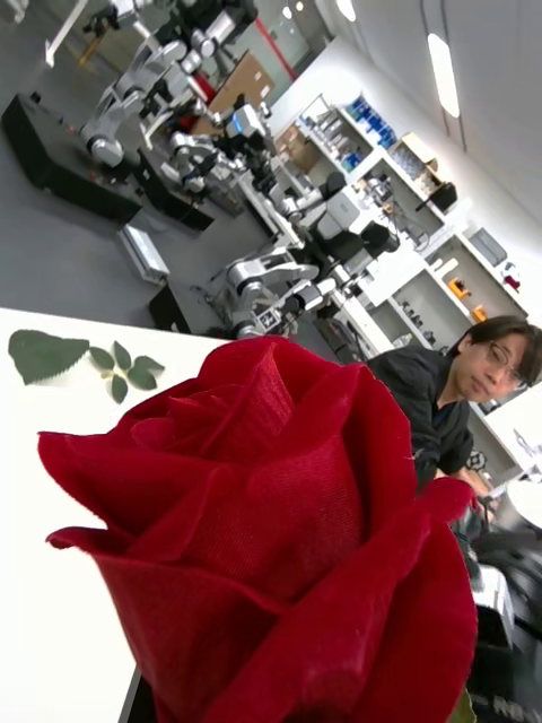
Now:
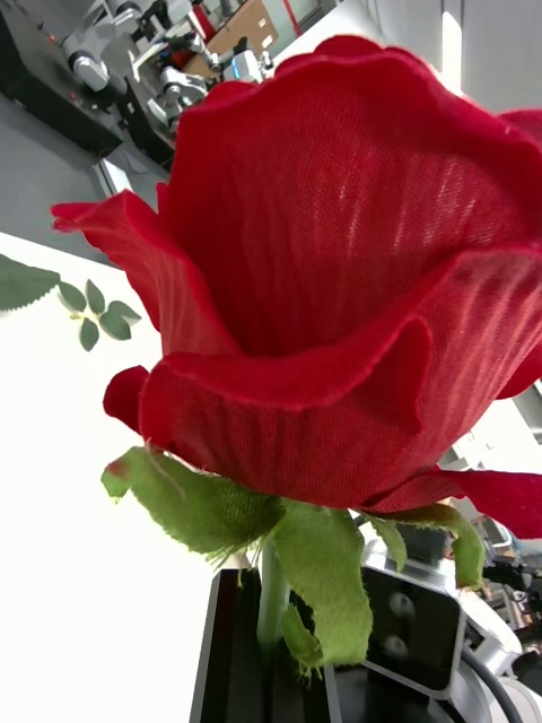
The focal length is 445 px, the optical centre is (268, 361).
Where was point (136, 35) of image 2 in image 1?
[143, 113]
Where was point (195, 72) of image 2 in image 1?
[201, 132]
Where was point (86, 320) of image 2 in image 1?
[115, 376]
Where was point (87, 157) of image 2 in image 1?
[111, 226]
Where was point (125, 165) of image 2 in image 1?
[147, 226]
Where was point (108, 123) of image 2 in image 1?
[127, 193]
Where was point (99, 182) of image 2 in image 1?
[124, 246]
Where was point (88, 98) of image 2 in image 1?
[107, 174]
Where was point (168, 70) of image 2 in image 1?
[177, 135]
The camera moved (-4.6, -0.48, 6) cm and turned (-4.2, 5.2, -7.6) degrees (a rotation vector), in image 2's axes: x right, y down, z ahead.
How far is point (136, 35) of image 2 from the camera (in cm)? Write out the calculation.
In image 1: (143, 113)
Lens distortion: too large to triangulate
Depth ≈ 224.6 cm
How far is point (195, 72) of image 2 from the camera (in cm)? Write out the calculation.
In image 1: (201, 132)
Lens distortion: small
Corrected for the turn = (201, 132) rotated by (4.2, -5.2, 7.6) degrees = (191, 75)
Disparity in x = 191 − 195 = -4 px, too small to triangulate
Depth ≈ 404.7 cm
